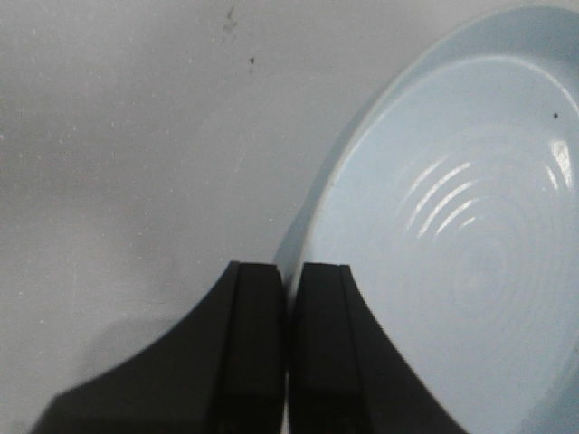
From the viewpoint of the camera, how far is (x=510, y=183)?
169 mm

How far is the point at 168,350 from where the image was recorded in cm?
7.8

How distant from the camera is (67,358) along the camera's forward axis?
0.16 metres

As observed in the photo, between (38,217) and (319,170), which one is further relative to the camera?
(319,170)

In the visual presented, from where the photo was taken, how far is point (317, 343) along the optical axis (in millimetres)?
83

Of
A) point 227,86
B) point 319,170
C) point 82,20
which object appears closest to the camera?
point 82,20

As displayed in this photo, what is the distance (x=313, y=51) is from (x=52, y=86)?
9.9 cm

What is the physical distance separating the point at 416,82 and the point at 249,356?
0.10 meters

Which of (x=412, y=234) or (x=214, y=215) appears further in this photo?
(x=214, y=215)

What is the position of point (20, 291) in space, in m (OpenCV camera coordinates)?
(-0.091, 0.032, 0.150)

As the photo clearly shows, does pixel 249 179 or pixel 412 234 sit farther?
pixel 249 179

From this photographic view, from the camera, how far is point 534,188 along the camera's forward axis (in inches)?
6.84

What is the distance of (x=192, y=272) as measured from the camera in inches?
6.86

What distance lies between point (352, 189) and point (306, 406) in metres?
0.08

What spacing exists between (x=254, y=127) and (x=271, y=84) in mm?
19

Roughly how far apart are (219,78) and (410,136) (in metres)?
0.07

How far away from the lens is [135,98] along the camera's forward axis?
0.16m

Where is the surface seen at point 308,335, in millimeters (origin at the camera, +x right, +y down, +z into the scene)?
(3, 27, 85)

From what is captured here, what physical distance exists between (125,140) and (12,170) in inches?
1.42

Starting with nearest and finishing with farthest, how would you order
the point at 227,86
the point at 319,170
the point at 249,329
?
the point at 249,329, the point at 227,86, the point at 319,170

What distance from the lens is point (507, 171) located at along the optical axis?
0.550 ft

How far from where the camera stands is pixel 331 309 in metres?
0.10

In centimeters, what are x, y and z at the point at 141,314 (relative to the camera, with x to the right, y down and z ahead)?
(-5.6, 4.4, 16.8)
